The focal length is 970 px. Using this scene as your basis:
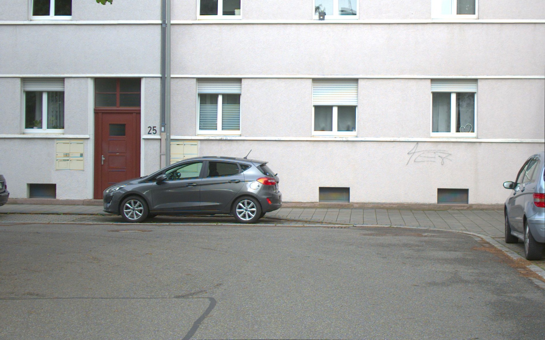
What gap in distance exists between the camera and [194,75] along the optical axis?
25.4m

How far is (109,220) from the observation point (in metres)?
22.0

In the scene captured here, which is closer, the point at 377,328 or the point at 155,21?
the point at 377,328

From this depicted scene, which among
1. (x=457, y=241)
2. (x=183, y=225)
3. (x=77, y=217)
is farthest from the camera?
(x=77, y=217)

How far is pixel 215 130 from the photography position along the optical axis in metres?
25.6

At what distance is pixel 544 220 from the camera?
13.8 meters

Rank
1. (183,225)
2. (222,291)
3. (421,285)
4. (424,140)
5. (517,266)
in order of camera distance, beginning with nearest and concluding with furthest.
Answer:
(222,291) → (421,285) → (517,266) → (183,225) → (424,140)

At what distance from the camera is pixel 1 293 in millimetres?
10594

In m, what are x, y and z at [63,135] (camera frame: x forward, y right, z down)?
(25.70, -5.47, -0.82)

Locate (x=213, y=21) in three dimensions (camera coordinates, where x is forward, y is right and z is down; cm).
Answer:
(2531, -150, -375)

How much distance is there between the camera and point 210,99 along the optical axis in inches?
1023

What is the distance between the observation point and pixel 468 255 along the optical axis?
588 inches

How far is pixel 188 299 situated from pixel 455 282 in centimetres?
339

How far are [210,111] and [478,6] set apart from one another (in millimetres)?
7478

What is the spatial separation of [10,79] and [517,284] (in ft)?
58.0

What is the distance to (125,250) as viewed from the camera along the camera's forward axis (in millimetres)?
14723

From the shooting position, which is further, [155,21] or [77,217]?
[155,21]

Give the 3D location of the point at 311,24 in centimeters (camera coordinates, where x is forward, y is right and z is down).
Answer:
(2508, 105, -364)

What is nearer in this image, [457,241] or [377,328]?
[377,328]

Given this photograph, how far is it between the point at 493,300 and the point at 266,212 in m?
11.2

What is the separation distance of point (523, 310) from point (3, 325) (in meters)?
5.00

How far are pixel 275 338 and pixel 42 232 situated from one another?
35.5ft

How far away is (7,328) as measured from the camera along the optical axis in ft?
28.0
